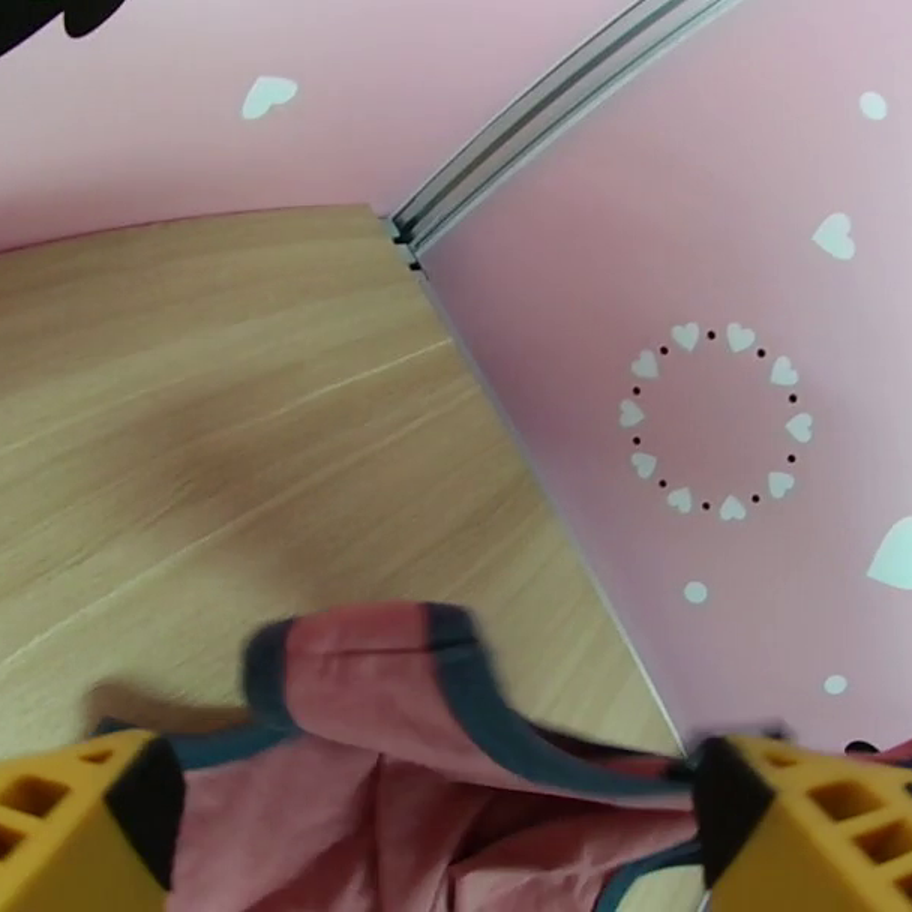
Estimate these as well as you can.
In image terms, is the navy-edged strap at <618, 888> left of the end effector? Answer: Nope.
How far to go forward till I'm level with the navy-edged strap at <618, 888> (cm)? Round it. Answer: 8
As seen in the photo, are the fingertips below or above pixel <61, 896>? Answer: Above.
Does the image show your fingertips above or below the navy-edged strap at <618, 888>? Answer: Above.
